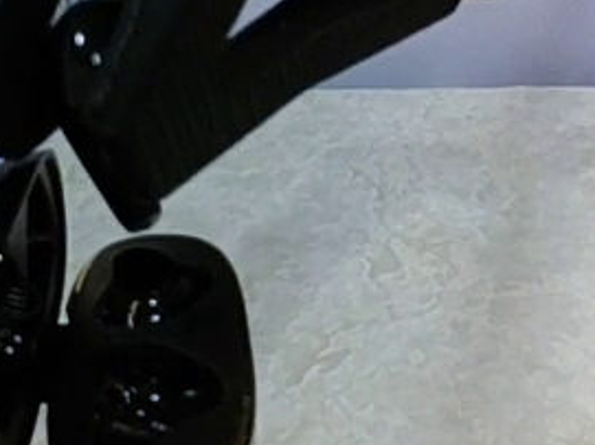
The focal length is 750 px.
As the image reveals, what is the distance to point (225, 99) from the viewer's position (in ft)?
0.29

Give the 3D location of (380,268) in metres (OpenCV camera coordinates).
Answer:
(0.065, 0.036, 0.587)

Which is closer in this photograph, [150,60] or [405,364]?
[150,60]

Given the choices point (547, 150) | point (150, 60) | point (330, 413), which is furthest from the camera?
point (547, 150)

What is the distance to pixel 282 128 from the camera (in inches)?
32.36

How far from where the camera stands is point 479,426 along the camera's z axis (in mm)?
438

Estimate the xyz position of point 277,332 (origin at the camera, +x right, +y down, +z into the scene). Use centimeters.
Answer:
(-1.3, 7.9, 53.9)

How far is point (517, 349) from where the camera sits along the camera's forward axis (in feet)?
1.60

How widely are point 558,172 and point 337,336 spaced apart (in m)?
0.28

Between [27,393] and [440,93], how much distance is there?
0.79 metres

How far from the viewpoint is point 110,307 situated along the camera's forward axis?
95mm

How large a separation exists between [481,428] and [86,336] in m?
0.39

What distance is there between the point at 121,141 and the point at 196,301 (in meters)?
0.03

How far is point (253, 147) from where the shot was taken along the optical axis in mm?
793

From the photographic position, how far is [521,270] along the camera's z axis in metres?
0.55

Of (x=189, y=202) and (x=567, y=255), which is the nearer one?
(x=567, y=255)

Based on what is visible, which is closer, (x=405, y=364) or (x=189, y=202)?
(x=405, y=364)

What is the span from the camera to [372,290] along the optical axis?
0.56 metres

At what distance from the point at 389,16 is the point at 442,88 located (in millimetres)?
759

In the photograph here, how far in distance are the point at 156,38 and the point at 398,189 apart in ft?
2.01

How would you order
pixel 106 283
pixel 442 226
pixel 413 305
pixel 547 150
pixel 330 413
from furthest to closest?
1. pixel 547 150
2. pixel 442 226
3. pixel 413 305
4. pixel 330 413
5. pixel 106 283

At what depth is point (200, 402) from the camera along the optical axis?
3.42 inches

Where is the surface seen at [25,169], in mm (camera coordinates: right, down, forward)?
(-36, -7, 94)
